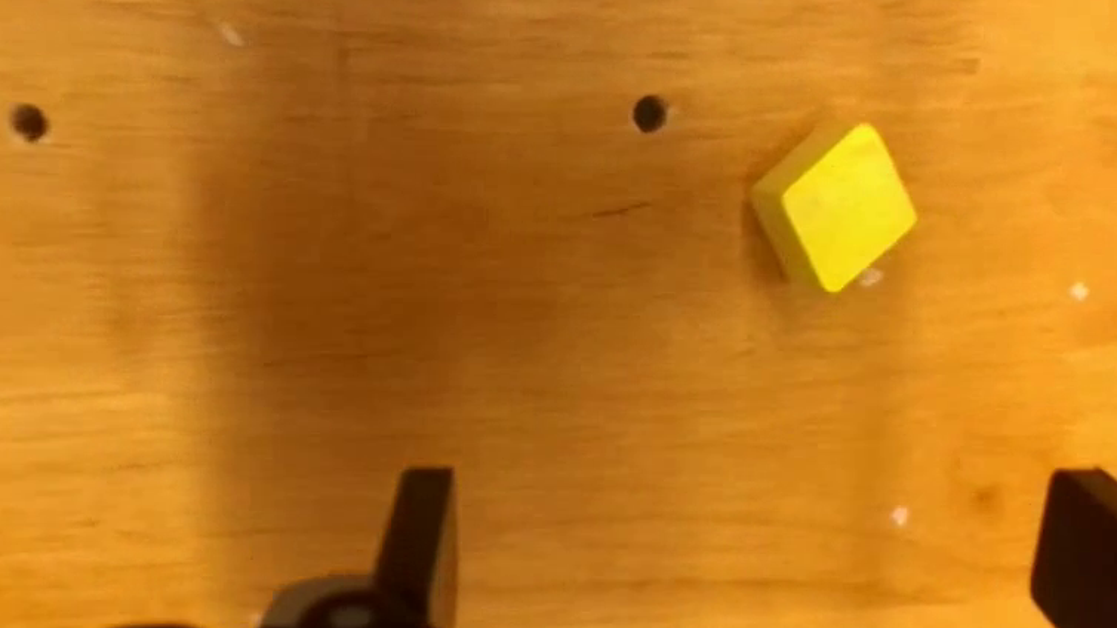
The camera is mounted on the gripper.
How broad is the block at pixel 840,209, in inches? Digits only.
1.5

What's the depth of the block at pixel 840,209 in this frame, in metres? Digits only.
0.270

